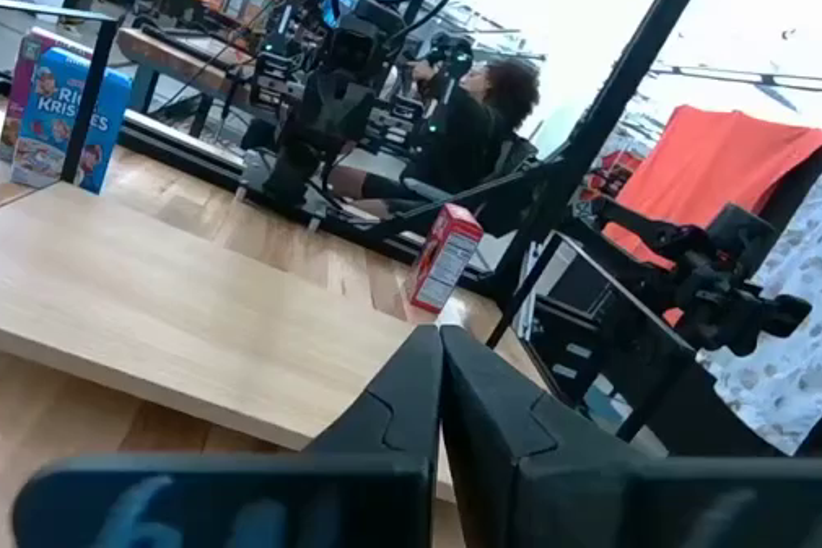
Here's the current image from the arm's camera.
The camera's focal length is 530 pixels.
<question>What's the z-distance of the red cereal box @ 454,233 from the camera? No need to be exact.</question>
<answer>The red cereal box @ 454,233 sits about 64 cm away.</answer>
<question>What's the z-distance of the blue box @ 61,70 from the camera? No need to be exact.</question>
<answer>The blue box @ 61,70 sits about 46 cm away.</answer>
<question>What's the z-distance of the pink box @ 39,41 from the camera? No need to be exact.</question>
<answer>The pink box @ 39,41 sits about 47 cm away.</answer>
